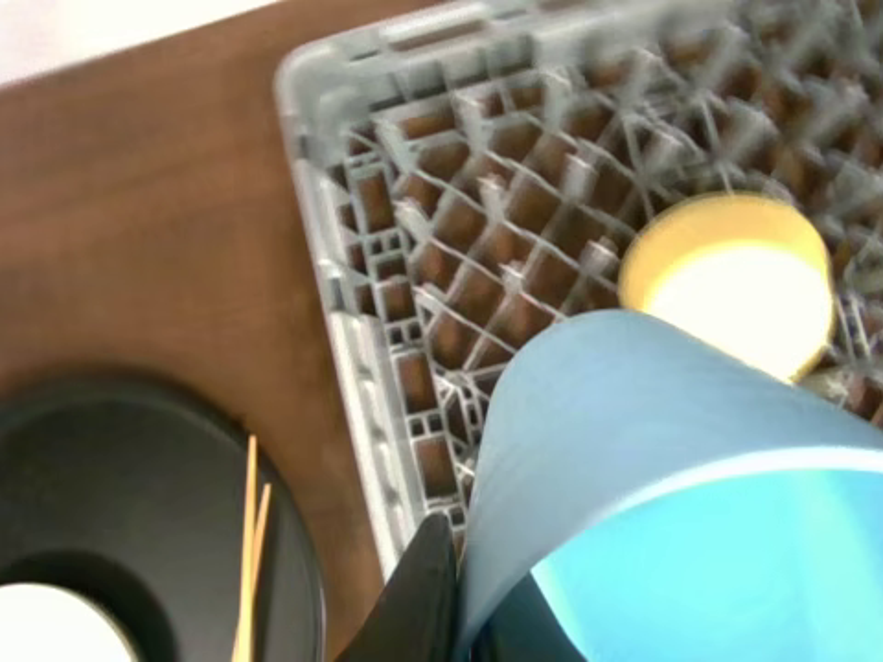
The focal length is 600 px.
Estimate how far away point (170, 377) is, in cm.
46.3
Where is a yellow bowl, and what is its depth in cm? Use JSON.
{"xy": [727, 265], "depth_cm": 31.7}
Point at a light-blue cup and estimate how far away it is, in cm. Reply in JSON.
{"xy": [731, 530], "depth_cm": 12.7}
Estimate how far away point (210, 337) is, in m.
0.463
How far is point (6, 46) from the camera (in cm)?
45.5
